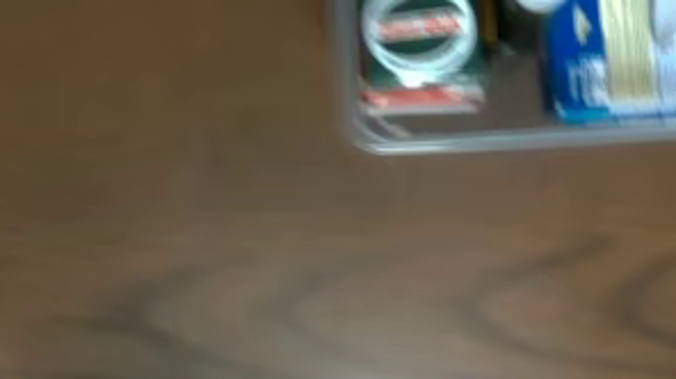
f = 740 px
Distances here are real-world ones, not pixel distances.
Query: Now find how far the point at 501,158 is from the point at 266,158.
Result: 14.5 cm
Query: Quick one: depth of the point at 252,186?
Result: 46.3 cm
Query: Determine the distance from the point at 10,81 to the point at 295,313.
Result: 23.3 cm
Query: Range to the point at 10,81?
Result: 46.4 cm
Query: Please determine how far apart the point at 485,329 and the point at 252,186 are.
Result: 16.6 cm
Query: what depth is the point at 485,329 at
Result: 46.1 cm
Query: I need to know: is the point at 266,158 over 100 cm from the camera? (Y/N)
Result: N
